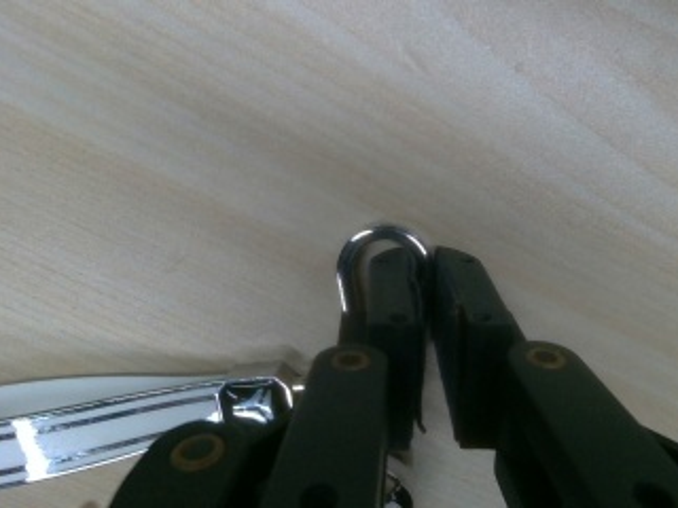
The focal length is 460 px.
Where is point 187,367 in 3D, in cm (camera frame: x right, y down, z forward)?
(-3.8, 2.9, 12.0)

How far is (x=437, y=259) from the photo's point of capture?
97 mm

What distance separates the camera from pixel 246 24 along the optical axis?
0.098m

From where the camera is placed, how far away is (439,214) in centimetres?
10.2

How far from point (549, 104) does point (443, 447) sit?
0.087 m

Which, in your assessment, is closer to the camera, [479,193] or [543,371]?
[543,371]

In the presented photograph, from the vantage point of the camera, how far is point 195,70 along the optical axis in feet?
0.335

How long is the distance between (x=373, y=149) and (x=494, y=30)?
3.4cm

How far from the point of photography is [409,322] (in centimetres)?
7.1

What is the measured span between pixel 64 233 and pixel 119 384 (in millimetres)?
39

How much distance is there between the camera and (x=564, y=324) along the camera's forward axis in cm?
10.5

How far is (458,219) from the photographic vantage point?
102 mm

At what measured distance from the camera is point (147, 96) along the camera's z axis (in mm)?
105

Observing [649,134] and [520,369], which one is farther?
[649,134]

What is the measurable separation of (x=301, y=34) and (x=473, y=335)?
71mm

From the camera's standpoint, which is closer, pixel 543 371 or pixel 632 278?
pixel 543 371

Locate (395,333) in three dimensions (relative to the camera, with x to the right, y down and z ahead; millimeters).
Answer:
(9, 12, 71)
